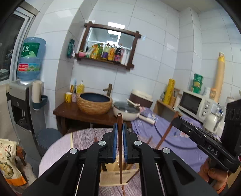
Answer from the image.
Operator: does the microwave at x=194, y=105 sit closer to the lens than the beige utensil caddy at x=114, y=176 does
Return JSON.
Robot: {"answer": false}
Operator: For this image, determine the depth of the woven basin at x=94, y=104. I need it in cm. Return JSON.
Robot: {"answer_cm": 80}
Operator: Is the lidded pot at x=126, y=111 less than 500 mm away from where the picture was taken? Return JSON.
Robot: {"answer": false}
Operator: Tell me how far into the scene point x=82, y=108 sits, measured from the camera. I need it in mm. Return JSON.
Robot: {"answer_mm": 830}
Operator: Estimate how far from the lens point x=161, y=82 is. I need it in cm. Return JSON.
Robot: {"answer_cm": 130}
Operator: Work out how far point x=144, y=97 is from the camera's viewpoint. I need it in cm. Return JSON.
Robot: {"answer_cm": 107}
